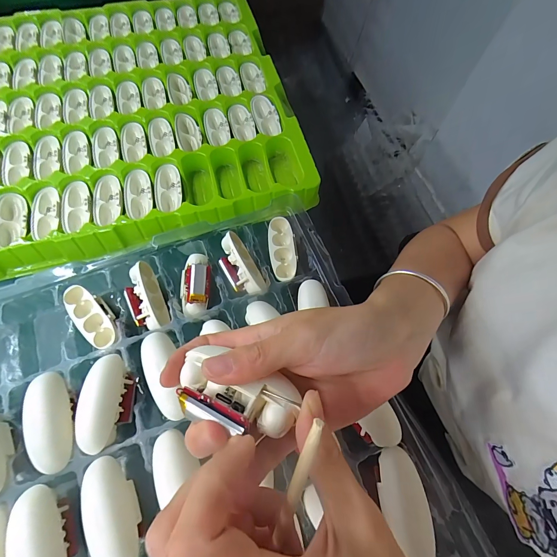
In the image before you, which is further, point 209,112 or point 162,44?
point 162,44

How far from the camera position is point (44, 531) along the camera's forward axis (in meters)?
0.19

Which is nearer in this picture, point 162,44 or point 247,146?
point 247,146

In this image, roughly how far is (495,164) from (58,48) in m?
0.83

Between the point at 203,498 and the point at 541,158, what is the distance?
30.1cm

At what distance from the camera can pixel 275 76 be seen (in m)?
0.37

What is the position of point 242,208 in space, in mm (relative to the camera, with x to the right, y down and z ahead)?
(-36, -71, 299)

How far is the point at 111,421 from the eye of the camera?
0.22 m

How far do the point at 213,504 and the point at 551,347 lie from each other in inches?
8.53

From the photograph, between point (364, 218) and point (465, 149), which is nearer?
point (465, 149)

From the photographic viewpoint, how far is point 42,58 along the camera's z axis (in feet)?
1.27

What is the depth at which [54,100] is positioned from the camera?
0.36 meters

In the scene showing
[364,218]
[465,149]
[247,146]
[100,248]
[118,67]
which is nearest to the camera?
[100,248]

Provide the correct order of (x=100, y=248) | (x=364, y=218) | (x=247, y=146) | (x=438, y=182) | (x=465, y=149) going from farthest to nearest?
(x=364, y=218) > (x=438, y=182) > (x=465, y=149) > (x=247, y=146) > (x=100, y=248)

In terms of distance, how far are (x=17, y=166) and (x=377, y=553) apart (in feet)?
1.46

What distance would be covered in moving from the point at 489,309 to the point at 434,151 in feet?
2.09

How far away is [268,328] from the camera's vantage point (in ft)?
0.54

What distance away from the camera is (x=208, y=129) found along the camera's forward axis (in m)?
0.35

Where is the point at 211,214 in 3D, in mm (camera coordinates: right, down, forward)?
(-66, -63, 293)

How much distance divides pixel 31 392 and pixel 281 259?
217 millimetres

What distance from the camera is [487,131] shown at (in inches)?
24.70

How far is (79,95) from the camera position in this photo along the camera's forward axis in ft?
1.22

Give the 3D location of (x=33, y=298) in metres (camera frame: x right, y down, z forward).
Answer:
(-0.211, 0.017, 0.254)
